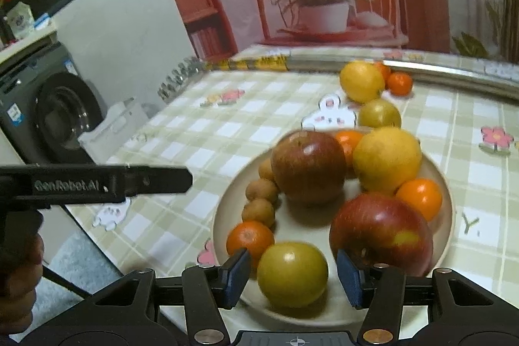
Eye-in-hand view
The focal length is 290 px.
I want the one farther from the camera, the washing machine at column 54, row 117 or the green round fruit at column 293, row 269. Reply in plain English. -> Given the washing machine at column 54, row 117 and the green round fruit at column 293, row 269, the farther one from the lens is the washing machine.
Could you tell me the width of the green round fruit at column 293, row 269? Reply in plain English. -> Side to side, the width of the green round fruit at column 293, row 269 is about 4.1 centimeters.
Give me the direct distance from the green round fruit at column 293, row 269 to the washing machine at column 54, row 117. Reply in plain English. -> The segment joining the green round fruit at column 293, row 269 and the washing machine at column 54, row 117 has a length of 157.9 centimeters.
